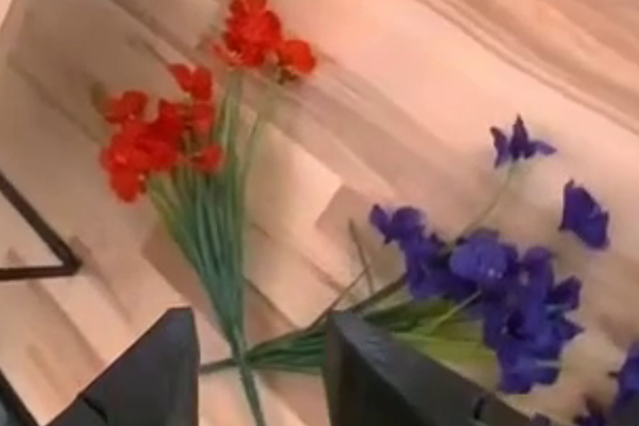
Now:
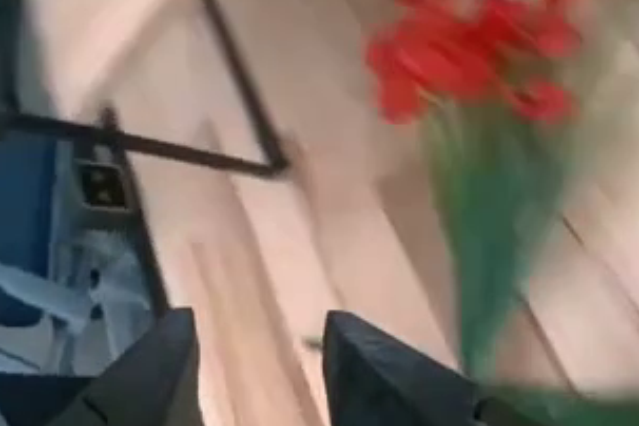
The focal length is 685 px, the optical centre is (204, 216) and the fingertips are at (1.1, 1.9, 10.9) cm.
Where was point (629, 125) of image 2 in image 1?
[261, 155]
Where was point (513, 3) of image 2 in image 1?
[176, 104]
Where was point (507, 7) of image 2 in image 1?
[173, 108]
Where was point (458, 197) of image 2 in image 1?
[186, 234]
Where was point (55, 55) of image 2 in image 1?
out of view
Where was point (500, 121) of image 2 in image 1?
[191, 178]
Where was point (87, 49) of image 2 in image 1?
out of view
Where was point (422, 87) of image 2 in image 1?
[141, 173]
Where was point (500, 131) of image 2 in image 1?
[194, 184]
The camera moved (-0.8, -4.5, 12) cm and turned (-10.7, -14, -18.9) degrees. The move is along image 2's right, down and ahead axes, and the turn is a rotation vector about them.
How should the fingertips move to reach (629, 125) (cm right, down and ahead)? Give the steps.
In image 1: (261, 155)
Lens distortion: small
With the camera's turn undone = (261, 155) rotated by (10.7, 14, 18.9) degrees = (480, 70)
Shift in x = 480 - 629 = -149 px
Pixels from centre = 480 - 204 = 276 px
Depth = (focal length * move right - pixels from centre * move ahead) / shift = (685 * (-0.8) - 276 * 12) / (-149) = (-548 - 3312) / (-149) = -3860 / (-149) = 25.9 cm
Right of the camera = (x - centre x) * depth / focal length = (629 - 204) * 25.9 / 685 = 16.1 cm
Down from the camera = (y - centre y) * depth / focal length = (125 - 216) * 25.9 / 685 = -3.4 cm
Offset = (right, down, depth) - fingertips = (16.1, -3.4, 25.9) - (1.1, 1.9, 10.9) = (15.0, -5.3, 15.0) cm
Between the fingers? no
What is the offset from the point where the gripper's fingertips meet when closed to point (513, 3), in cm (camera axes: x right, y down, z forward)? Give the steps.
In image 1: (176, 104)
Lens distortion: small
With the camera's turn undone = (176, 104) rotated by (10.7, 14, 18.9) degrees = (409, -11)
Shift in x = 409 - 513 = -104 px
Pixels from centre = 409 - 204 = 205 px
Depth = (focal length * move right - pixels from centre * move ahead) / shift = (685 * (-0.8) - 205 * 12) / (-104) = (-548 - 2460) / (-104) = -3008 / (-104) = 28.9 cm
Right of the camera = (x - centre x) * depth / focal length = (513 - 204) * 28.9 / 685 = 13.0 cm
Down from the camera = (y - centre y) * depth / focal length = (3 - 216) * 28.9 / 685 = -9.0 cm
Offset = (right, down, depth) - fingertips = (13.0, -9.0, 28.9) - (1.1, 1.9, 10.9) = (11.9, -10.9, 18.0) cm
Between the fingers? no
